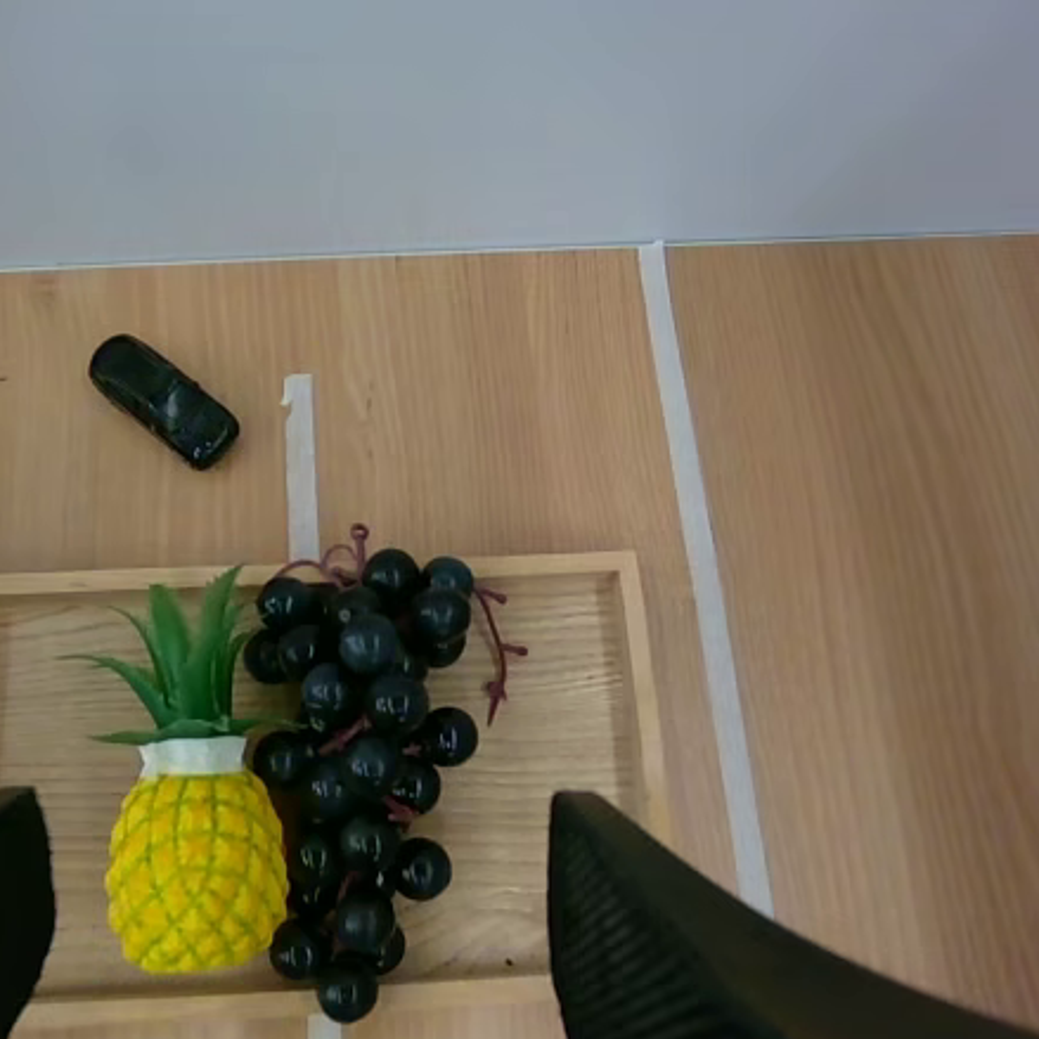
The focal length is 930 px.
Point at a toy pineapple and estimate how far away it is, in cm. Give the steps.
Location: (197, 853)
Edges: (159, 587), (206, 968)
Span in the image = √((206 - 159)² + (968 - 587)²) = 384 px
Physical span ≈ 12.4 cm
Depth = focal length × physical span / span in the image = 930 × 12.4 / 384 = 30.0 cm
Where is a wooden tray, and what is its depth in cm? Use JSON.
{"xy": [576, 727], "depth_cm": 35.9}
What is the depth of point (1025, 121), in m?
0.36
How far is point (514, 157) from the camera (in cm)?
36.7
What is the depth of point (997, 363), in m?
0.41
